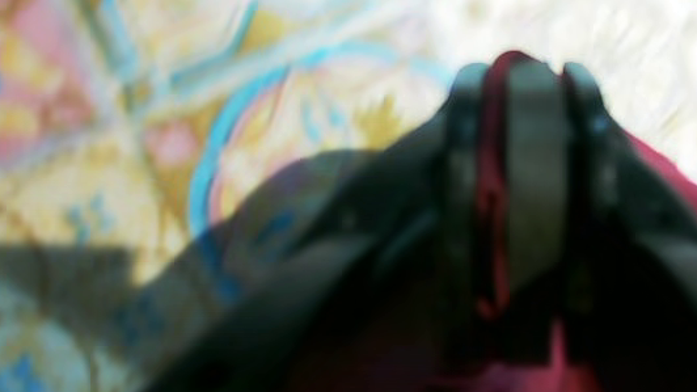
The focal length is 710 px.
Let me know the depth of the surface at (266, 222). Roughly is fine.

Roughly 20 centimetres from the viewpoint.

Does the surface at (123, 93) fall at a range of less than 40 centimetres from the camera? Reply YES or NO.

YES

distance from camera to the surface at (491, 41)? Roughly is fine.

The depth is 21 centimetres.

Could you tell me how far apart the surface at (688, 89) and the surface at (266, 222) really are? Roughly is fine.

The distance is about 14 centimetres.

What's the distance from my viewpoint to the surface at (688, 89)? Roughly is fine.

The depth is 22 centimetres.

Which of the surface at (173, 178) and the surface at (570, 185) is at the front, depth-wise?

The surface at (570, 185) is closest.

